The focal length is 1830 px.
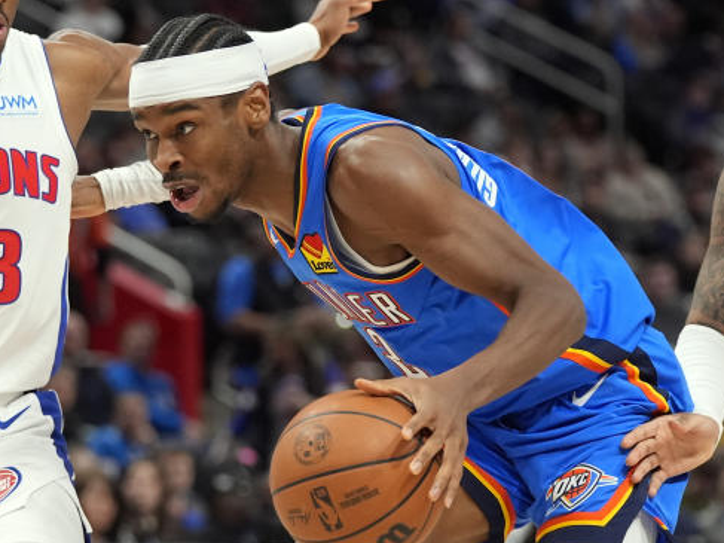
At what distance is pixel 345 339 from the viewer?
13.0 metres

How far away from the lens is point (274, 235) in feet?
15.8

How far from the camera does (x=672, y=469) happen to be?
466cm

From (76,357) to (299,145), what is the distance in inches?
303

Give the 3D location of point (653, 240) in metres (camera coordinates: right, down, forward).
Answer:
(2.63, -0.28, 16.71)

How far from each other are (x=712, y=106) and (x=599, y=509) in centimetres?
1563

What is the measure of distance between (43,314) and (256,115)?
784 mm

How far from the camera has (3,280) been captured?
465cm

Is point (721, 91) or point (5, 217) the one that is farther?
point (721, 91)

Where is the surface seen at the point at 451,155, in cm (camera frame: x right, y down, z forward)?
(22, -29, 460)

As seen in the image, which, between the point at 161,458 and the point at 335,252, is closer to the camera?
the point at 335,252

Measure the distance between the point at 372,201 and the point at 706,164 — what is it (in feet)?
47.7

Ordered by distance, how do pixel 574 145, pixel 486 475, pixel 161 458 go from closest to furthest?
pixel 486 475 → pixel 161 458 → pixel 574 145

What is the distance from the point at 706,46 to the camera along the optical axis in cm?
2013

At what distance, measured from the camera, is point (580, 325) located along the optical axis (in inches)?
168

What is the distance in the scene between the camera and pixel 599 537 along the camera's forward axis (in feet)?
14.8

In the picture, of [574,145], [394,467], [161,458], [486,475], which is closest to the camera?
[394,467]

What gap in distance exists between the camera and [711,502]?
41.8ft

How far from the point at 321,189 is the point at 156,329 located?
9.51 m

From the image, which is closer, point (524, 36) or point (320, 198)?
point (320, 198)

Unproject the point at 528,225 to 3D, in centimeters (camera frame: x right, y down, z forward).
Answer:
(43, -12, 477)

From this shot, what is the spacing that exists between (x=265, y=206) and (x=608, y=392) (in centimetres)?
102

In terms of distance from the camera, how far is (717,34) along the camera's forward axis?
20678mm
